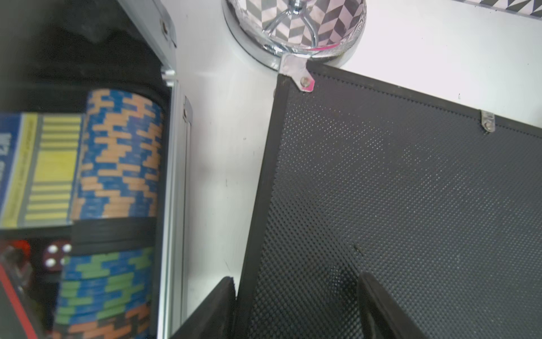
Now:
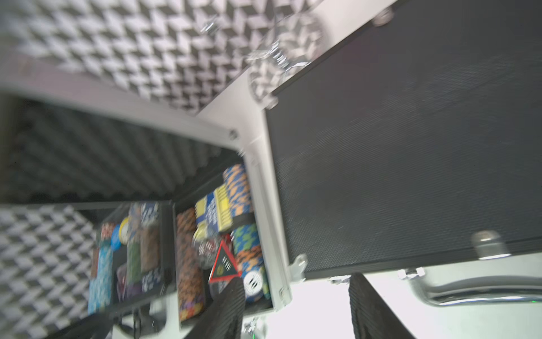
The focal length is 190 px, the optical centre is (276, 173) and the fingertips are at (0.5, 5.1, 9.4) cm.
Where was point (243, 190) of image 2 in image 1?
[145, 162]
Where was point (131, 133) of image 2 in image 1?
out of view
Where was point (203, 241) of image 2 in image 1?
out of view
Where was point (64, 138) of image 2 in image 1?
out of view
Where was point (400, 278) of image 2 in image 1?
out of view
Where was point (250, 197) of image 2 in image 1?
[161, 183]
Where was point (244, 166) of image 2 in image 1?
[169, 110]
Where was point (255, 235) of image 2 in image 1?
[149, 280]
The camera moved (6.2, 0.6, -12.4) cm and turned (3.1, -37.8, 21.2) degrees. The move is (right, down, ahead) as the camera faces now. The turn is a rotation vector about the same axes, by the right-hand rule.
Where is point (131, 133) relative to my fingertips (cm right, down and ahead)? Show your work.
Match in image 1: out of view, so can't triangulate
Depth ≈ 20.0 cm
Right of the camera ≈ -15.3 cm
Down from the camera ≈ -3.9 cm
From the fingertips = (right, down, depth) − fingertips = (-15.3, -3.9, 20.0) − (0.5, 5.1, 9.4) = (-15.8, -9.0, 10.6) cm
Between the fingers? no
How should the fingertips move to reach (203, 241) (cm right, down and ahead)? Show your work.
Match in image 1: out of view, so can't triangulate
Depth ≈ 29.5 cm
Right of the camera ≈ -11.3 cm
Down from the camera ≈ 9.9 cm
From the fingertips = (right, down, depth) − fingertips = (-11.3, 9.9, 29.5) − (0.5, 5.1, 9.4) = (-11.8, 4.8, 20.1) cm
Between the fingers? no
